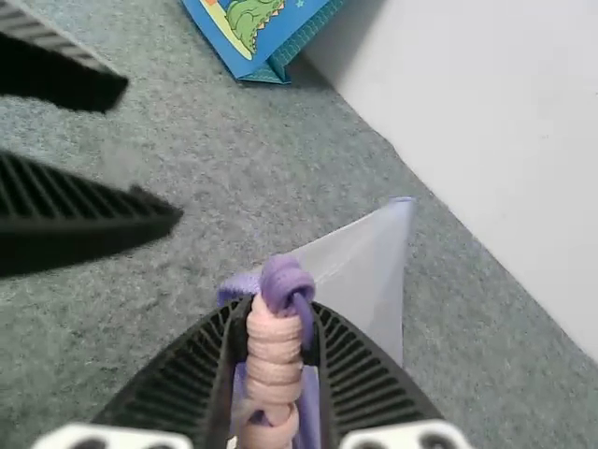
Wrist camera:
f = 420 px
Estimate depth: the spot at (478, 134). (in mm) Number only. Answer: 447
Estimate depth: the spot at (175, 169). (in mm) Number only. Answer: 364
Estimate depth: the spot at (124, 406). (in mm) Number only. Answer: 77
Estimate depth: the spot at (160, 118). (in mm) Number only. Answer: 398
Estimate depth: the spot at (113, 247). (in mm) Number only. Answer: 94
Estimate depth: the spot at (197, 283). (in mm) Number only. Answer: 304
